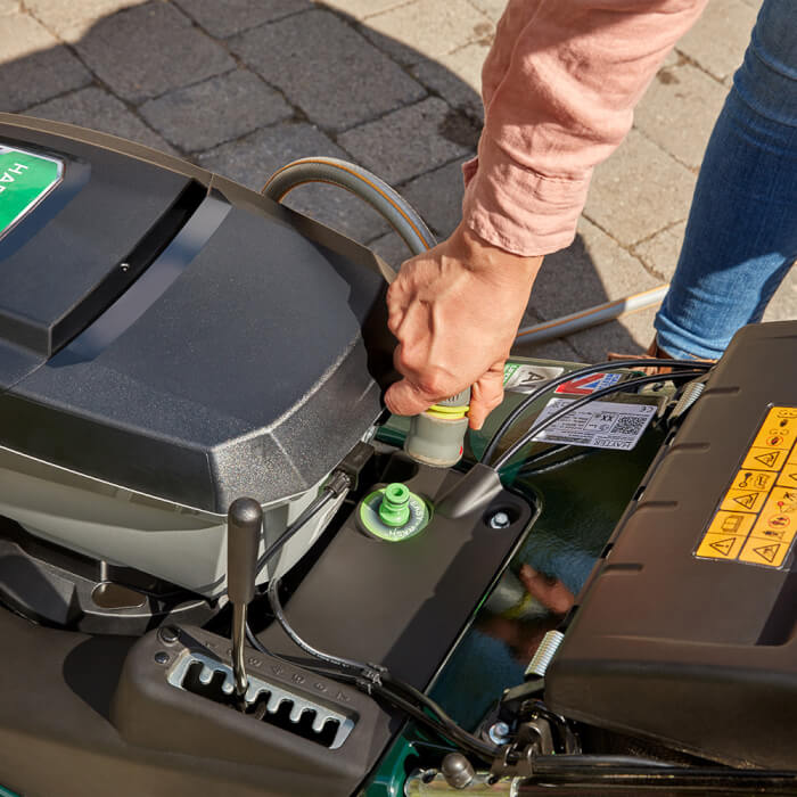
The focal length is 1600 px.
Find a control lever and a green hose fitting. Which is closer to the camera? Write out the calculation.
Control lever: at (240, 575), depth: about 98.1 cm
Green hose fitting: at (393, 512), depth: about 118.5 cm
Comparison: 98.1 < 118.5
Closer: control lever
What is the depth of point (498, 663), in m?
1.139
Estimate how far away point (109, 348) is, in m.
1.068
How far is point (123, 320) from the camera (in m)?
1.083
